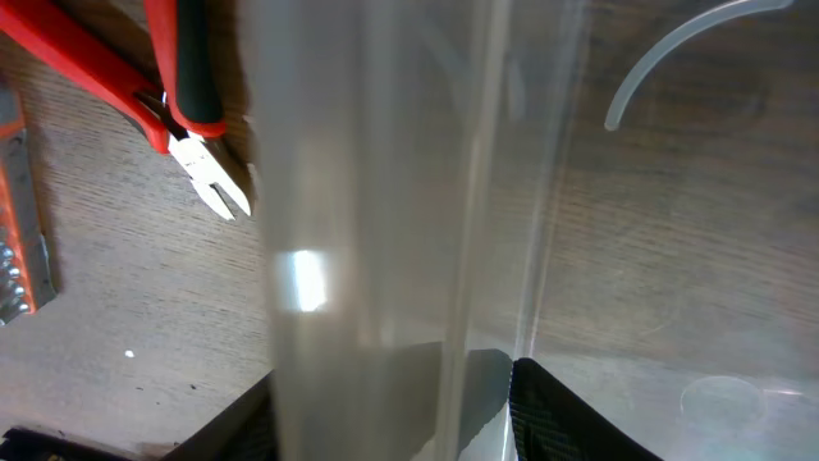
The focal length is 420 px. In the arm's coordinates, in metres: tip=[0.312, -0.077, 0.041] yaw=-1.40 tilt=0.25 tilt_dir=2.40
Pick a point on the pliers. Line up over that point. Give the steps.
Pliers: pixel (177, 119)
Spot straight below the gripper: (439, 246)
Offset right in the picture ~ -0.073 m
Offset up in the picture ~ 0.042 m
Picture right, in the arm's axes = (cos(yaw), sin(yaw)) = (cos(-1.40), sin(-1.40)) = (0.170, -0.985)
Picture up, in the arm's axes = (-sin(yaw), cos(yaw)) = (0.985, 0.170)
Move = offset right * picture right + offset up * picture up = -0.073 * (0.170, -0.985) + 0.042 * (0.985, 0.170) = (0.029, 0.079) m
New position = tip + move = (0.312, -0.077) + (0.029, 0.079) = (0.341, 0.002) m
Length of the move = sqrt(0.029**2 + 0.079**2) = 0.084 m
Lined up already (within 0.02 m)? 0.084 >= 0.02, so no
